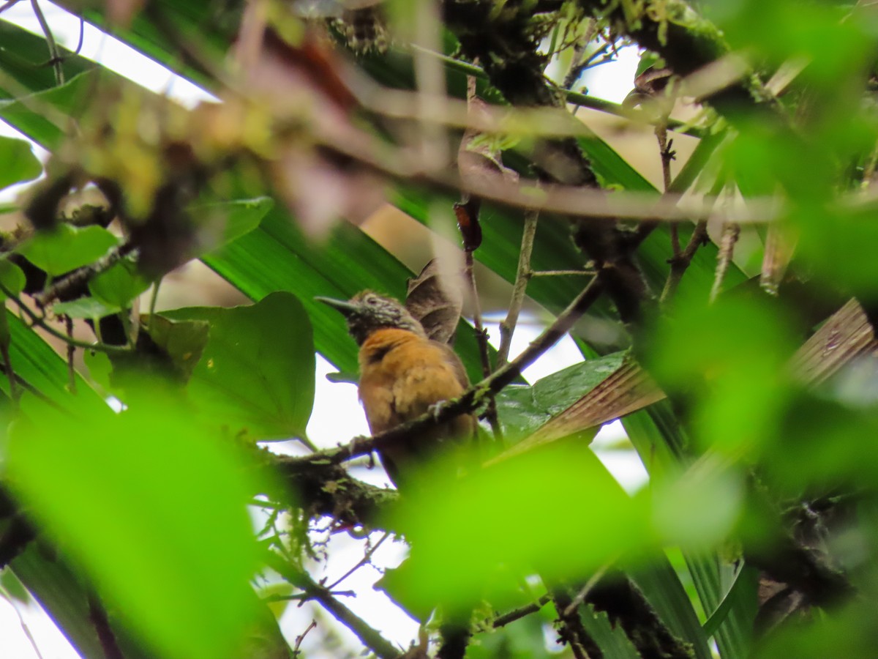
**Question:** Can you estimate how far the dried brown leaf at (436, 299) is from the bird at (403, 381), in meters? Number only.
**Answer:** 0.077

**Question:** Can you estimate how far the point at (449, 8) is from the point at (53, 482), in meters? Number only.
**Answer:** 0.198

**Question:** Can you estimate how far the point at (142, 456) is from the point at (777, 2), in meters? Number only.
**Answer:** 0.142

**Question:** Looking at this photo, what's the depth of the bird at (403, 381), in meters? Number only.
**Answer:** 0.561

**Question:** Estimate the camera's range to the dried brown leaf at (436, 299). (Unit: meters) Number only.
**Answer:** 0.494

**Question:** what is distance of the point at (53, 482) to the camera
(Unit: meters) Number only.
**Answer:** 0.224

